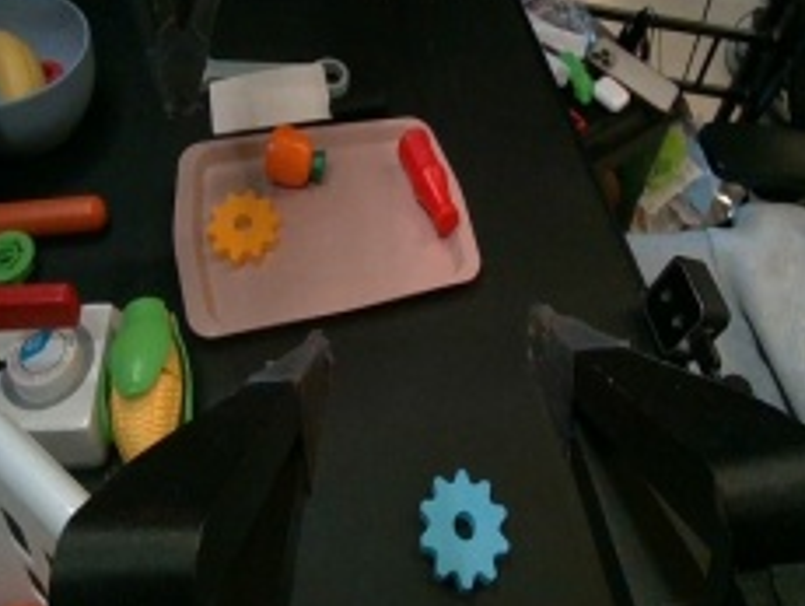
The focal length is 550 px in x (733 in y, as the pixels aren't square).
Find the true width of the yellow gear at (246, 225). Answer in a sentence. I'd say 0.053 m.
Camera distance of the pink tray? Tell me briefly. 0.421 m from the camera.
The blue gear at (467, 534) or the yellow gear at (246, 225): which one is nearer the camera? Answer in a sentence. The blue gear is closest.
